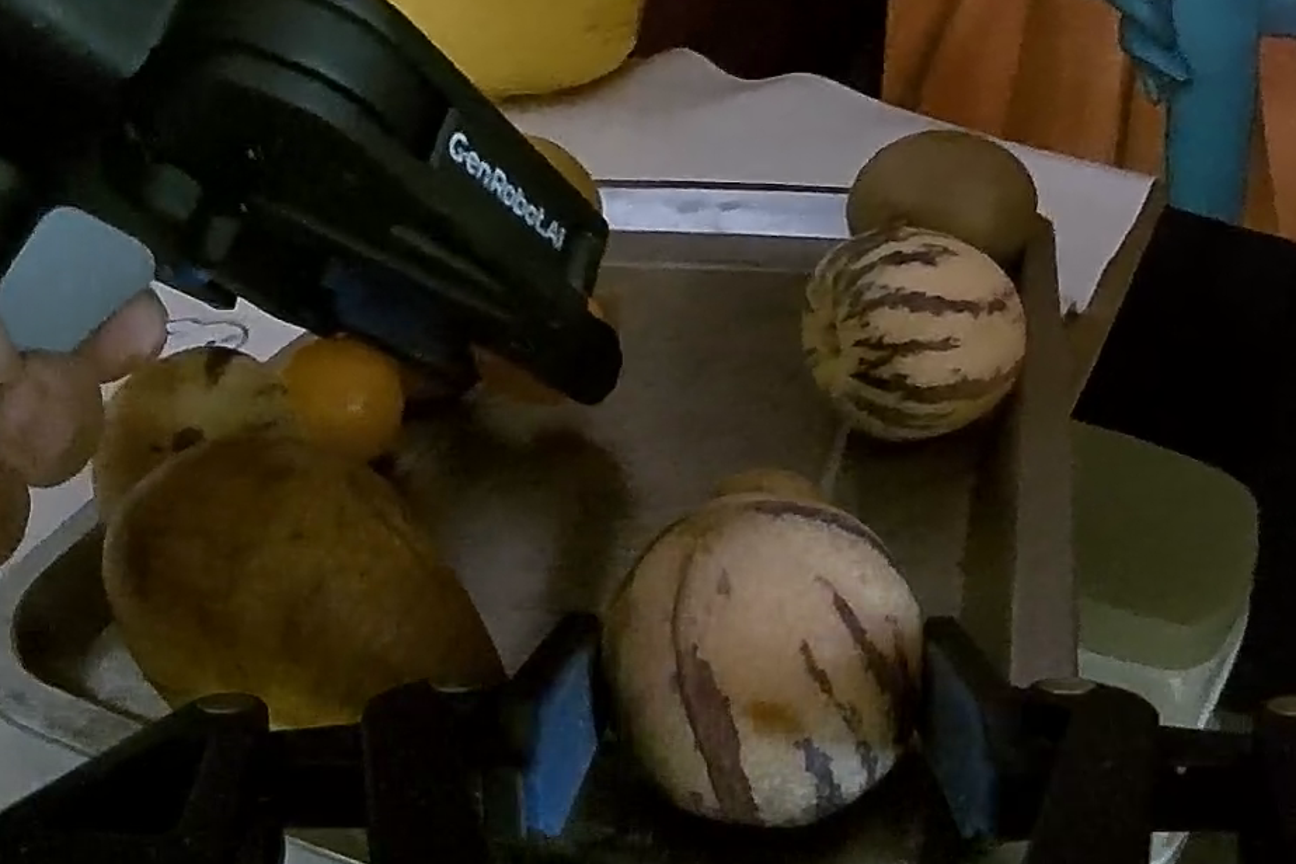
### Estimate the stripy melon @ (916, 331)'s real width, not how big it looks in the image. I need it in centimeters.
5.1cm

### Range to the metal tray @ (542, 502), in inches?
9.1in

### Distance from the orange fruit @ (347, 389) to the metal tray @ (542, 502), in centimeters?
5.1cm

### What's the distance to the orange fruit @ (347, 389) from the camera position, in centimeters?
22.2cm

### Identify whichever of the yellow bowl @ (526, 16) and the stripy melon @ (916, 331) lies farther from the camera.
The yellow bowl

